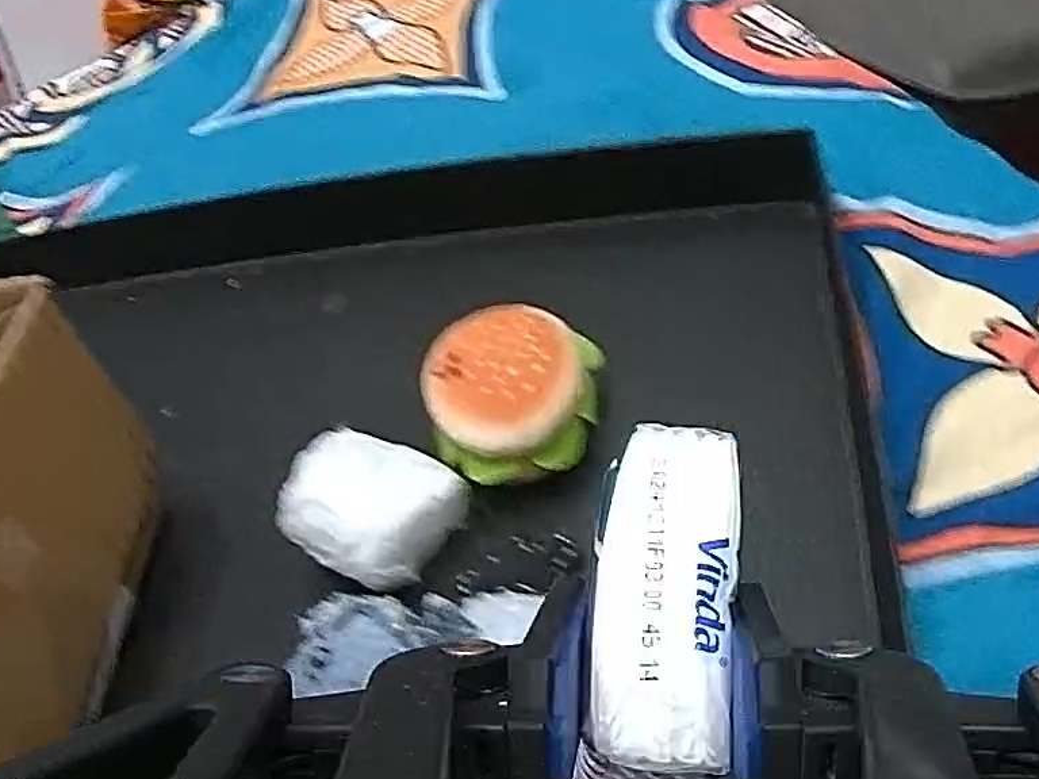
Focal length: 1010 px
When the white Vinda tissue pack located at [664, 605] is moved over to the shallow black tray located at [495, 173], does it end up farther from the camera or closer to it?
A. farther
B. closer
A.

The shallow black tray located at [495, 173] stays put; if you carried the white Vinda tissue pack located at [664, 605] there, would you move it right or left across the image?
A. left
B. right
A.

Is the soft orange-and-green burger toy located at [514, 392] wider than what fits between fingers that open to 80mm?
A. Yes
B. No
B.

The white Vinda tissue pack located at [664, 605] is fixed. To meet it, should the soft orange-and-green burger toy located at [514, 392] go farther from the camera or closer to the camera? Pick one of those two.
A. farther
B. closer
B.

Using the shallow black tray located at [495, 173] as the anchor, which vertical direction in the image is the white Vinda tissue pack located at [664, 605]? Pick up or down.
A. up
B. down
B.

The shallow black tray located at [495, 173] doesn't move. Which direction in the frame, up or down, does the soft orange-and-green burger toy located at [514, 392] have to travel to reach it?
A. down
B. up
B.

